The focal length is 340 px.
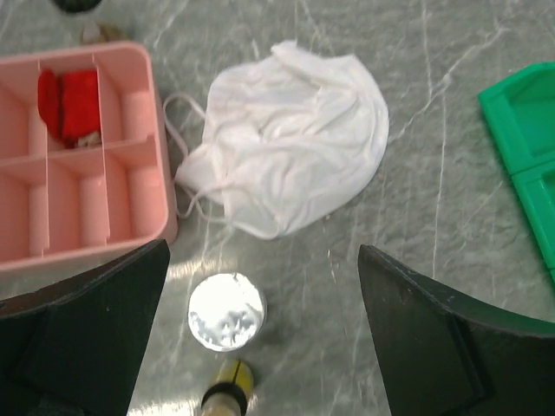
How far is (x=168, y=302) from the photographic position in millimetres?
389

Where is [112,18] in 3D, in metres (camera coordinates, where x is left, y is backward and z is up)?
(0.242, -0.494, 0.282)

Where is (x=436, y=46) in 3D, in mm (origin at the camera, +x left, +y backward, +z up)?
(-243, -510, 249)

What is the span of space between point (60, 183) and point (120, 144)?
83 mm

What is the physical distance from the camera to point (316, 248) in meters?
0.415

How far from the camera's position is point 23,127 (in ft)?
1.374

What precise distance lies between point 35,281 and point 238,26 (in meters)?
0.434

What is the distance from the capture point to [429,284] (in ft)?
0.319

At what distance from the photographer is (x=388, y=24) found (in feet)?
1.695

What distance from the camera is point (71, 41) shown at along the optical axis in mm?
480

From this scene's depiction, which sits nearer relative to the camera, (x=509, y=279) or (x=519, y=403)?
(x=519, y=403)

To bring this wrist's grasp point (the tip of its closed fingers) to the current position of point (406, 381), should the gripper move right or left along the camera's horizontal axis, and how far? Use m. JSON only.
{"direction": "right", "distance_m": 0.042}

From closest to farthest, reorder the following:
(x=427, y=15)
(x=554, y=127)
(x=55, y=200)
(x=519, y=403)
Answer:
1. (x=519, y=403)
2. (x=55, y=200)
3. (x=554, y=127)
4. (x=427, y=15)

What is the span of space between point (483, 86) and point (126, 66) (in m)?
0.494

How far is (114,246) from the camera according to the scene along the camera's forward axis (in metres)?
0.319

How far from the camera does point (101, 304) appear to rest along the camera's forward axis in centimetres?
9.4

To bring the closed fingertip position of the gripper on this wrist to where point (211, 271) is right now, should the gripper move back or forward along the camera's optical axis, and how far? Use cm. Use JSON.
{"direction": "forward", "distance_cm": 25.1}

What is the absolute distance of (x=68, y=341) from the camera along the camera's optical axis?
0.259ft

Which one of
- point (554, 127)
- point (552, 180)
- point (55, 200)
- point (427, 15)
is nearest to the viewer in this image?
point (55, 200)

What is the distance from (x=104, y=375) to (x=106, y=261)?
334mm

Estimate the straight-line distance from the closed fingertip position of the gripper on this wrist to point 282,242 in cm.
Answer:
26.6

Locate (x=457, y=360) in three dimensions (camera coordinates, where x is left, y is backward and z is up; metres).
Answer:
(-0.037, -0.068, -0.031)

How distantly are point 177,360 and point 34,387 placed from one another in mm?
335

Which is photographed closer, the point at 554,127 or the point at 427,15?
the point at 554,127

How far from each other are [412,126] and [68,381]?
1.582 feet

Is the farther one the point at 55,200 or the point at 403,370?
the point at 55,200

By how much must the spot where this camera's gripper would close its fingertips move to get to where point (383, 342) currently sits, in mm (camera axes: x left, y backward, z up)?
(-42, 36, -27)
